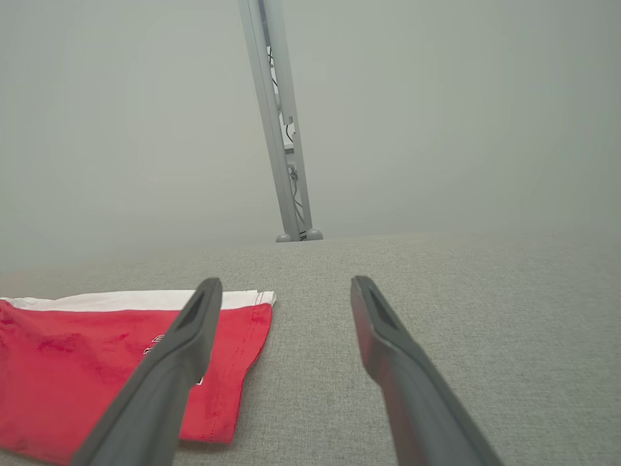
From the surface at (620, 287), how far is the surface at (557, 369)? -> The distance from the surface at (620, 287) to the surface at (557, 369) is 13.4 cm.
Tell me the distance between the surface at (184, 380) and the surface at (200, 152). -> In the real scene, the surface at (184, 380) and the surface at (200, 152) are separated by 72.2 cm, point to point.
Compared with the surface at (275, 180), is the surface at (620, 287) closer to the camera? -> Yep.
